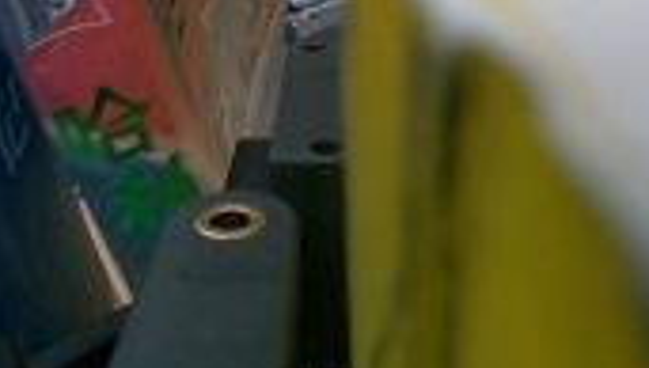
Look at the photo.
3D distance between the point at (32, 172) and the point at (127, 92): 149 millimeters.
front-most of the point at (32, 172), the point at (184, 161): The point at (184, 161).
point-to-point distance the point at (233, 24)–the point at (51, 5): 90 millimeters.
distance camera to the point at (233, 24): 187 millimeters.
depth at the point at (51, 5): 99 millimeters.
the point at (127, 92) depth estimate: 108 millimeters.
